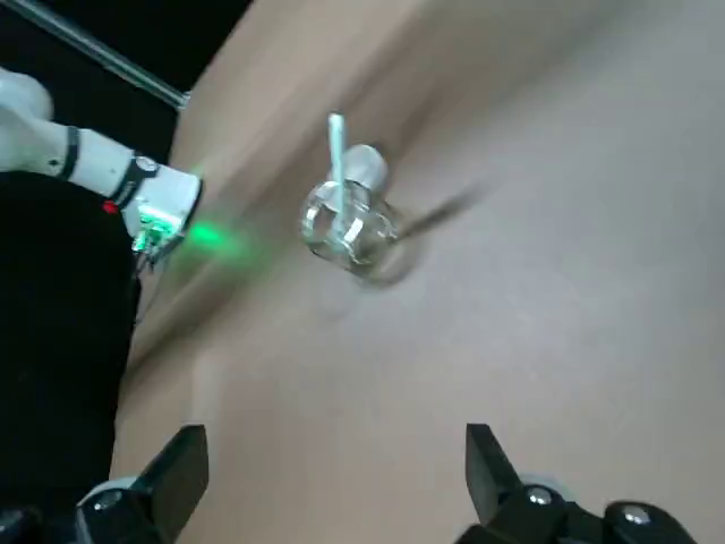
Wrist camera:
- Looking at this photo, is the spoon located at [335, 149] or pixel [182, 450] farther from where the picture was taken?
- the spoon located at [335, 149]
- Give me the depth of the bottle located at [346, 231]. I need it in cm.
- 41.1 cm
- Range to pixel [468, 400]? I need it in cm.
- 32.1 cm
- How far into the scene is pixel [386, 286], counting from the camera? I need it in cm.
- 42.8 cm
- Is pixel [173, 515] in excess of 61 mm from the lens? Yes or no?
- yes
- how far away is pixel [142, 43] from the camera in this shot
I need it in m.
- 1.285 m
